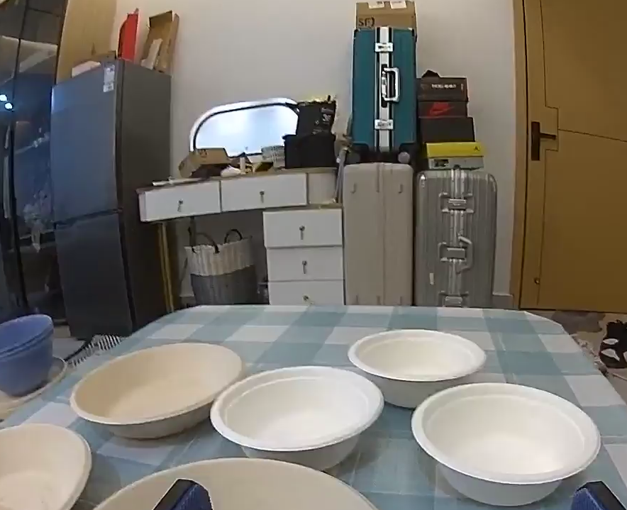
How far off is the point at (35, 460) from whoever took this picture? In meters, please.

approximately 0.332 m

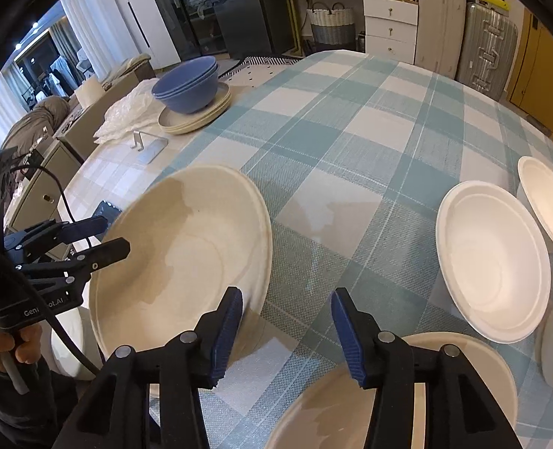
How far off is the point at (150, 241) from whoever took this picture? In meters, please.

approximately 0.213 m

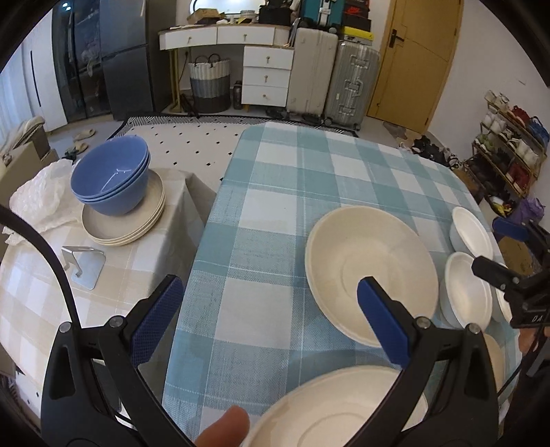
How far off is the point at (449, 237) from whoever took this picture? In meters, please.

approximately 0.349 m

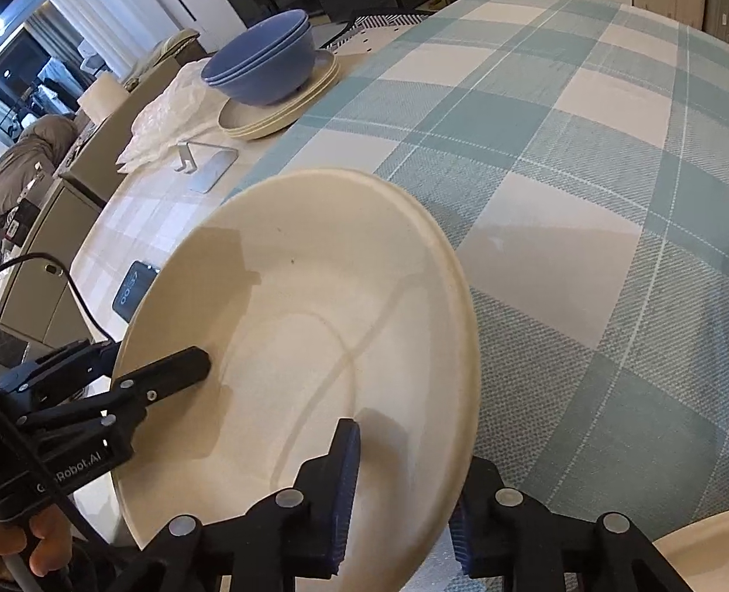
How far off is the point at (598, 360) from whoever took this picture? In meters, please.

approximately 0.125 m

